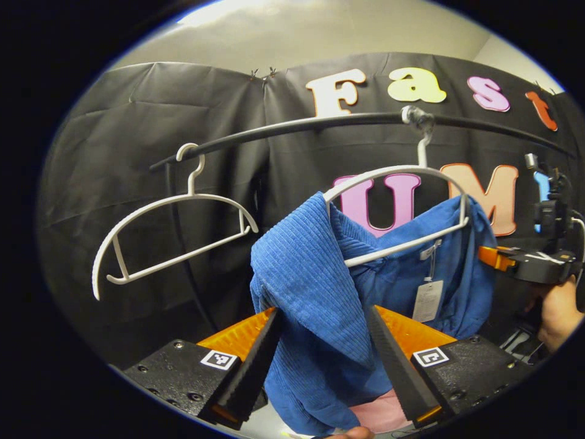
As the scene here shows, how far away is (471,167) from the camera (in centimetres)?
41.2

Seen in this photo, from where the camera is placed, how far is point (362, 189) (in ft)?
2.022

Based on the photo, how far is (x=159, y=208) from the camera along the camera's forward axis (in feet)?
1.585

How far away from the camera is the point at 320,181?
0.688 metres

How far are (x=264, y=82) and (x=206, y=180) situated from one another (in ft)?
2.223

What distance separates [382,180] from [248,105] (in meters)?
0.692

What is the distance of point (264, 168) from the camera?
782 millimetres

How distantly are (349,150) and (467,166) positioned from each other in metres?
0.411

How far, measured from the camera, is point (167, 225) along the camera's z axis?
50.7cm

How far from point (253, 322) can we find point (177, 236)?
9.77 inches

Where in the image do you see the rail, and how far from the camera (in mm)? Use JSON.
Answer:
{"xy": [323, 124], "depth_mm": 198}

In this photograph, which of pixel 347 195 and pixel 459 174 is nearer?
pixel 459 174

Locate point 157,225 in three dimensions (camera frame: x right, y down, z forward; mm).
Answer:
(-410, 18, 482)

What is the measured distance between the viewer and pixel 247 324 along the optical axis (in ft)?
0.367

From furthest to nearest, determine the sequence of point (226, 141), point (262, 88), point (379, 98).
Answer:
1. point (262, 88)
2. point (379, 98)
3. point (226, 141)

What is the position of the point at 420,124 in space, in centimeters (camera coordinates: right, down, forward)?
(13.9, -12.6, 16.0)

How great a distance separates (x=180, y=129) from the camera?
1.726 ft

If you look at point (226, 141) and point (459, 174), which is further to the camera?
point (459, 174)
